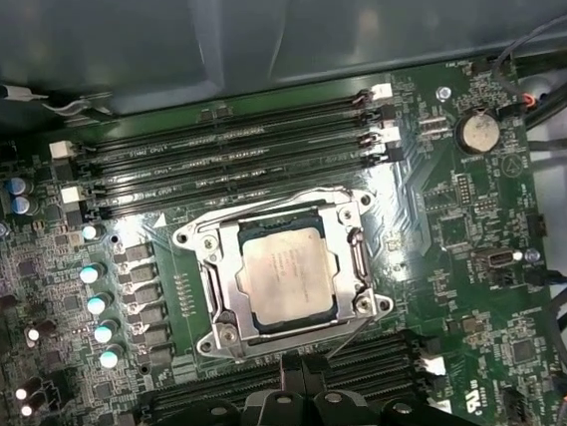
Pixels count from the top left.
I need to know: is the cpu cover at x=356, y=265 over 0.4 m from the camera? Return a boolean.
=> False
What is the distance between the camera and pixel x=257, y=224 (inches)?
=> ~7.7 in
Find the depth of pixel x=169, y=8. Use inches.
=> ~4.3 in
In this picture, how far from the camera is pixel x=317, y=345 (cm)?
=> ~20.3 cm
